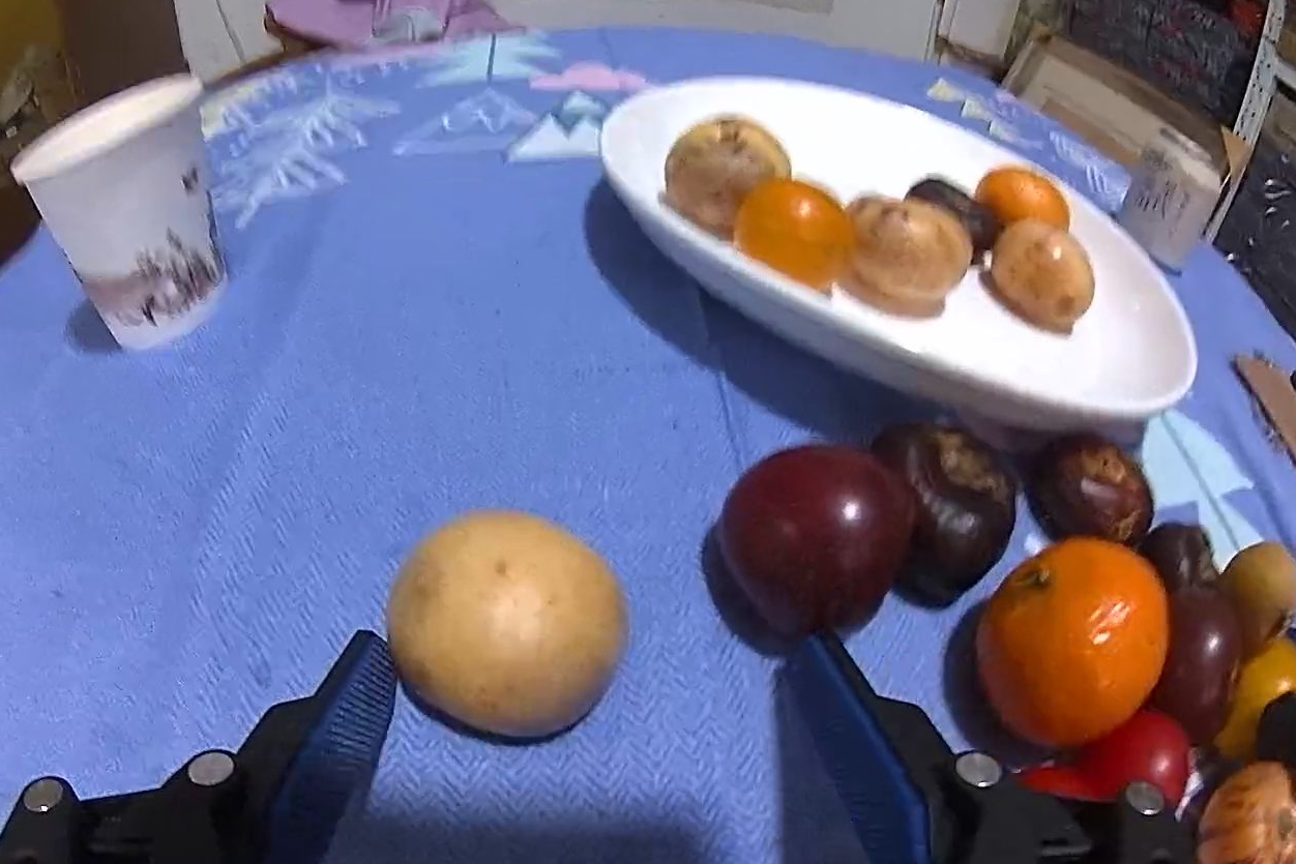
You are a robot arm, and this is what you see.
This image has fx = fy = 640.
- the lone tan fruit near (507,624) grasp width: 4.3 cm
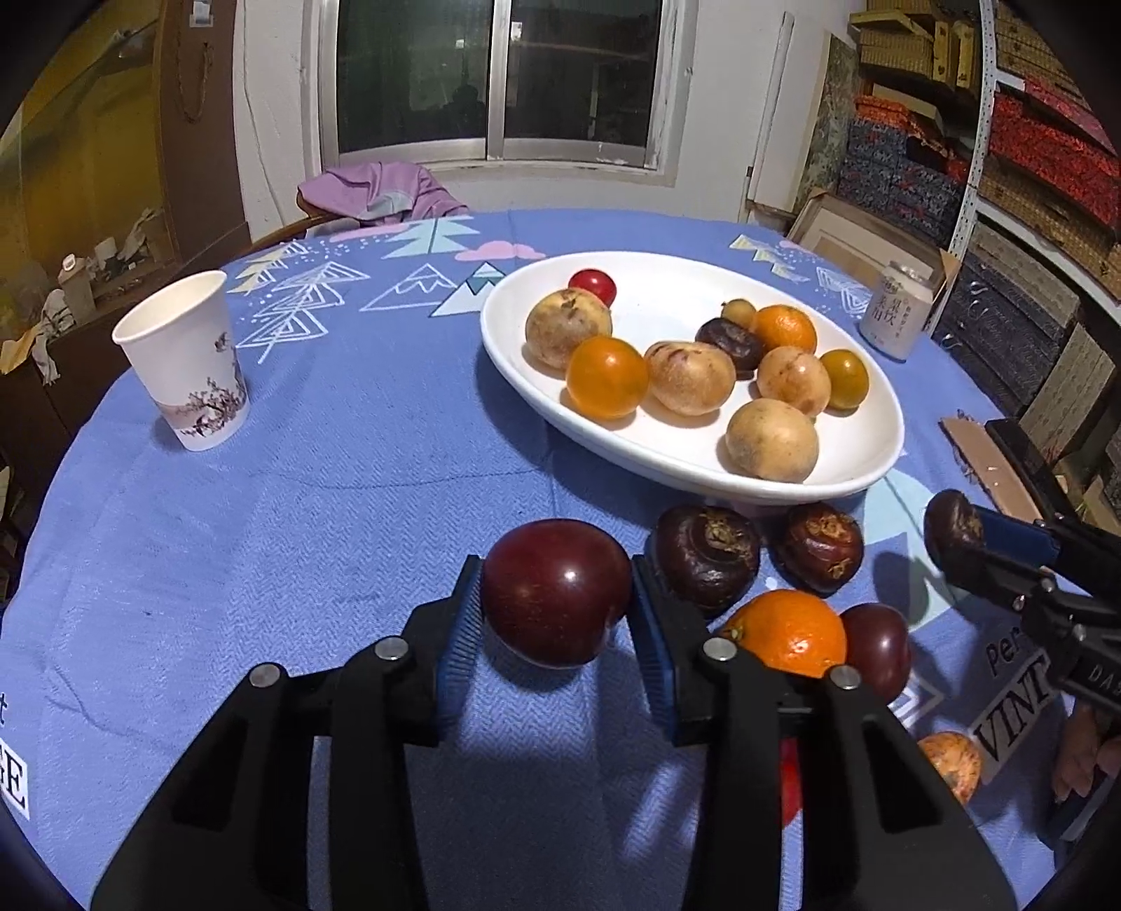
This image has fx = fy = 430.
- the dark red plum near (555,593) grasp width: 3.7 cm
